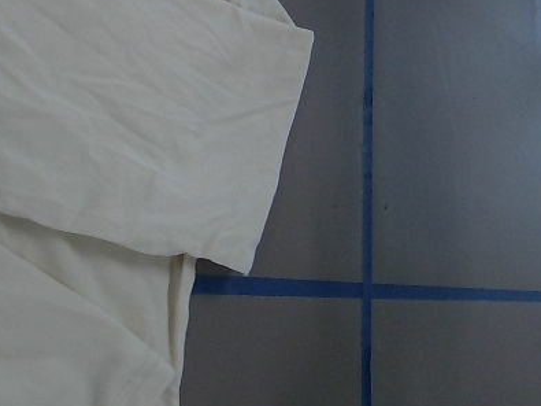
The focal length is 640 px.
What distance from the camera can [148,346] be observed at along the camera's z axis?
0.966ft

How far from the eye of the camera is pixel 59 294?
0.863 feet

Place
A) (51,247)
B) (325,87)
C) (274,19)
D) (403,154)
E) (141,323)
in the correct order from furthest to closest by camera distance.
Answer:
(403,154) > (325,87) > (274,19) > (141,323) > (51,247)

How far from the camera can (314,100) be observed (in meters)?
0.400

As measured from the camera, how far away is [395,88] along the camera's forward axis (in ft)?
1.532

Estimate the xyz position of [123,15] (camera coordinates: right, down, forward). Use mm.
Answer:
(-70, -89, 296)

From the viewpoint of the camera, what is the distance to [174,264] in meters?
0.308

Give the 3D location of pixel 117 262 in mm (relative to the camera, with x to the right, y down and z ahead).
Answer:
(-69, 27, 285)

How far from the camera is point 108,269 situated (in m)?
0.281

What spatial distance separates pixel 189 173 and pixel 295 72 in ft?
0.352

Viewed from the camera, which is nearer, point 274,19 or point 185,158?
point 185,158

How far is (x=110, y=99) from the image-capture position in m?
0.286

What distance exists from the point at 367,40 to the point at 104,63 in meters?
0.221

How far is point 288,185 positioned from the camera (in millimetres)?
378

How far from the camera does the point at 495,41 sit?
0.593 m

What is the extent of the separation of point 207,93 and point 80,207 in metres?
0.097

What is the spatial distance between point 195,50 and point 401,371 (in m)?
0.264

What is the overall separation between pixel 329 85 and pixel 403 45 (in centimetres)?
9.9

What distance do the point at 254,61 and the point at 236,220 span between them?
92 millimetres

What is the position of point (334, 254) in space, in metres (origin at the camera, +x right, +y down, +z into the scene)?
(0.040, 0.032, 0.406)

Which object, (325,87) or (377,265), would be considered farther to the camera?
(377,265)

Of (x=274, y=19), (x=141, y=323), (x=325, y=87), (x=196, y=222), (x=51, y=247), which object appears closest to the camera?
(x=51, y=247)
